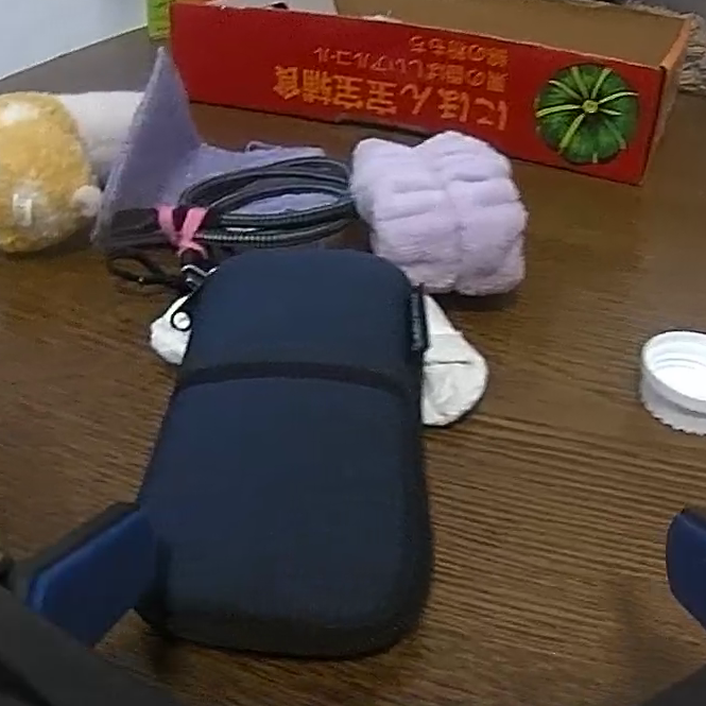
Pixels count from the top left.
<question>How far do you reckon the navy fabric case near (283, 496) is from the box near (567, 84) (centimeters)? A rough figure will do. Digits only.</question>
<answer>31</answer>
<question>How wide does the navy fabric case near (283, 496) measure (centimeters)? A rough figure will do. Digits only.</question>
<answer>7</answer>
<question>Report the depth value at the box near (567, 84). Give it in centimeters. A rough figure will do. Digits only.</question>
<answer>41</answer>
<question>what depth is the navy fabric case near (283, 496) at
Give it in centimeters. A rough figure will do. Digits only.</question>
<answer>18</answer>
